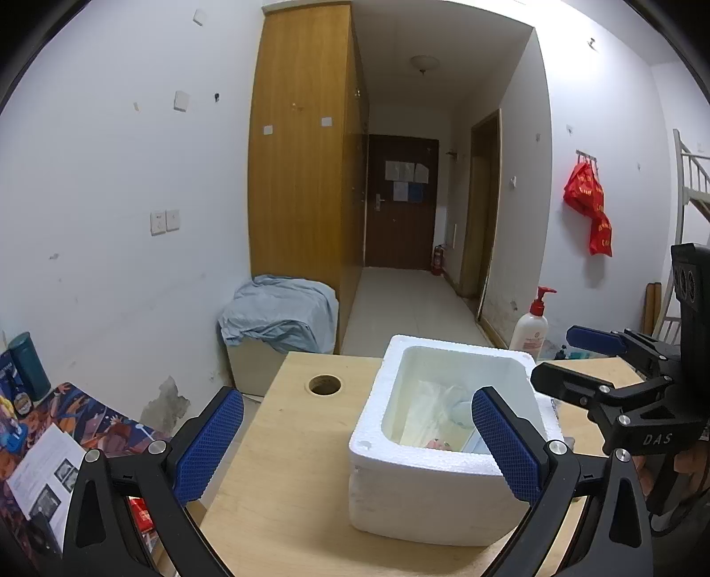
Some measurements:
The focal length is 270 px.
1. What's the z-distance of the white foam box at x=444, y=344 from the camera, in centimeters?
30.5 cm
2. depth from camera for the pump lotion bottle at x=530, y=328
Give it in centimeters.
42.6 cm
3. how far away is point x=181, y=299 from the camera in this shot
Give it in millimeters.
996 mm
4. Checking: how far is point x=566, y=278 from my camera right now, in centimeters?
139.9 cm
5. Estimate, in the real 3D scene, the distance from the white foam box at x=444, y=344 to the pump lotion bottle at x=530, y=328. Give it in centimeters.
24.8 cm
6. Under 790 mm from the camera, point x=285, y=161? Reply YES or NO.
NO
